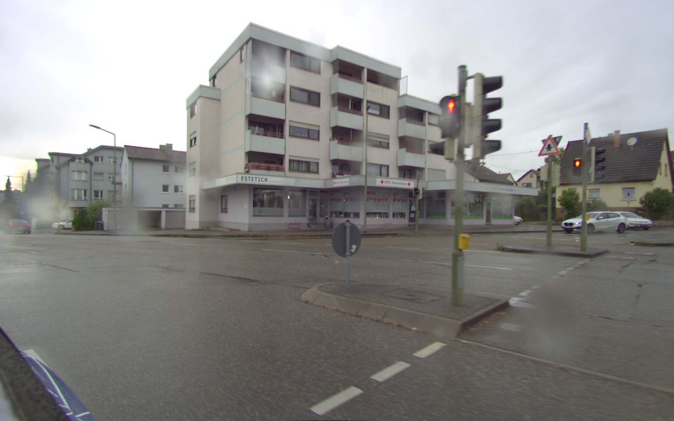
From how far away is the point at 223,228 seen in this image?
2936 centimetres

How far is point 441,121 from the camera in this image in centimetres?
469

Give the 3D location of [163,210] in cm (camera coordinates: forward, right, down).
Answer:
(3943, -1900, 14)

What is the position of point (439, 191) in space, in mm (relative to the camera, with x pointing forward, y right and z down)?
(29666, 9144, -1457)

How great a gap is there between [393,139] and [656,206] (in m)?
25.6

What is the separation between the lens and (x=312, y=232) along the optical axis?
25140 mm

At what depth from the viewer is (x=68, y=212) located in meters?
55.7

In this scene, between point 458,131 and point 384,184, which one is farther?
point 384,184

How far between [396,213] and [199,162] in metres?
17.8

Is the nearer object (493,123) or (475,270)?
(493,123)

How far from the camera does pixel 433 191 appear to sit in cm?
3018

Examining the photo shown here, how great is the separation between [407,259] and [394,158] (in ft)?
78.7

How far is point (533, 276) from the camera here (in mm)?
7573

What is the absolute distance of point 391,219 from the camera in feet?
93.3

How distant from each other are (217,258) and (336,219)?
18.3 metres

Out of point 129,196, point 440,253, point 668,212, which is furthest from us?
point 129,196

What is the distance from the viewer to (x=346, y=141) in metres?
30.2

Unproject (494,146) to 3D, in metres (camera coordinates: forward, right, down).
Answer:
(4.44, 2.06, -0.78)

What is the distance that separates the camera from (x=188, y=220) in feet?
112

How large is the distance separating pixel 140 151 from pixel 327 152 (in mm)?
32634

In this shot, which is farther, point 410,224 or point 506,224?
point 506,224

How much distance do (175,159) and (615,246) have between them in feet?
163

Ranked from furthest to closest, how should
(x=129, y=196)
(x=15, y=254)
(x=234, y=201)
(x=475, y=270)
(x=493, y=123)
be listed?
(x=129, y=196) > (x=234, y=201) > (x=15, y=254) > (x=475, y=270) > (x=493, y=123)
